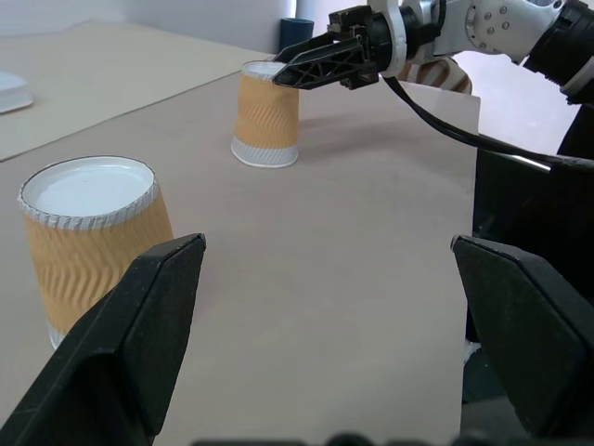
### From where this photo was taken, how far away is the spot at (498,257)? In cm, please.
About 7.9 centimeters from the camera.

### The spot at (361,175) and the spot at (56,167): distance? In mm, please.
roughly 259 millimeters

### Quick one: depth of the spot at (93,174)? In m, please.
Depth: 0.167 meters.

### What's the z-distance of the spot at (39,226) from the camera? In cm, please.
14.1 centimeters, roughly.

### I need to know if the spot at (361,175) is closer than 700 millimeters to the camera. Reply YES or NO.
YES.

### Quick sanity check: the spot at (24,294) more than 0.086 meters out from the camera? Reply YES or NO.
YES.

